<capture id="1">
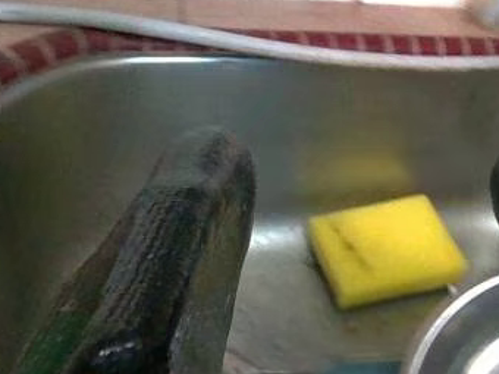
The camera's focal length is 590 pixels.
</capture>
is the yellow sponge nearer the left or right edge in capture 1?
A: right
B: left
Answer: A
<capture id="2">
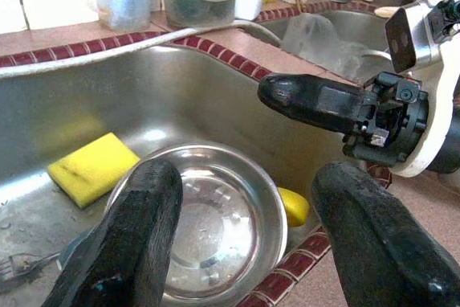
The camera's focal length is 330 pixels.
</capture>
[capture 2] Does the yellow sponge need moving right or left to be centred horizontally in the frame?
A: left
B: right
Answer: B
